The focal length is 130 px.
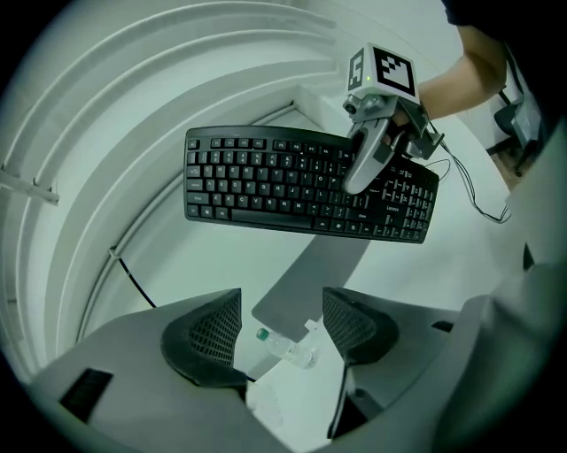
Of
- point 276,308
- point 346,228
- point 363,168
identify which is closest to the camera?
point 363,168

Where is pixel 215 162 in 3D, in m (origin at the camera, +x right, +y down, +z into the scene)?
(-0.090, -0.084, 0.157)

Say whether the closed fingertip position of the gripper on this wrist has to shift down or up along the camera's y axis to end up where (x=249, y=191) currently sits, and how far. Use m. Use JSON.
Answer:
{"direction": "up", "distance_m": 0.097}

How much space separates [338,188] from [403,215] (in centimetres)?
12.8

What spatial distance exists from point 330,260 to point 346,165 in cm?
44.0

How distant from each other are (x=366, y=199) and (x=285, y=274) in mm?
379

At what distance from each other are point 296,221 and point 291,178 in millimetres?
58

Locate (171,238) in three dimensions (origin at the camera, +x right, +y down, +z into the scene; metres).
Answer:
(-0.652, 0.078, 0.644)

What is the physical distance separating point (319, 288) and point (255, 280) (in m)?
0.356

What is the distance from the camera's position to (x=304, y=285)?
0.470 meters

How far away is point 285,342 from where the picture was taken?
315 millimetres

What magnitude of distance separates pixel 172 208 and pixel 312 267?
0.852m

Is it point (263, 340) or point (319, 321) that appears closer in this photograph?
point (263, 340)

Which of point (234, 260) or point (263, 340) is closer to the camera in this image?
point (263, 340)

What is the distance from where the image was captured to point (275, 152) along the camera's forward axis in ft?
0.507

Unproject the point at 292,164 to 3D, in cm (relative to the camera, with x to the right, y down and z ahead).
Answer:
(1.2, -7.7, 15.9)

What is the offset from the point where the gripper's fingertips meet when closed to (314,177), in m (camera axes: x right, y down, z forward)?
(0.031, -0.115, 0.054)

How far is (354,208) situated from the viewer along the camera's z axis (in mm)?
176

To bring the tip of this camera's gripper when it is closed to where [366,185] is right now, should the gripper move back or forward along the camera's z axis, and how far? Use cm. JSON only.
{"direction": "forward", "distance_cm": 3.7}

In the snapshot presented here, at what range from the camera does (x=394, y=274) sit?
36.9 centimetres

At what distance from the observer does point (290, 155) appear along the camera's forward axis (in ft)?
0.509

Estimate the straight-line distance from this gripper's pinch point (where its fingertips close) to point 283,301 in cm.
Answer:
39.5

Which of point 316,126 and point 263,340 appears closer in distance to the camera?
point 263,340

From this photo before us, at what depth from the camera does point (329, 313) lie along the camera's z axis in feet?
0.270

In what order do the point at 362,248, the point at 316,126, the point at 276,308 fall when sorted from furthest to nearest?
the point at 316,126 > the point at 362,248 > the point at 276,308

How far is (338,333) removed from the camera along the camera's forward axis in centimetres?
7.1

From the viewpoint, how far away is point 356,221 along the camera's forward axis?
7.16 inches
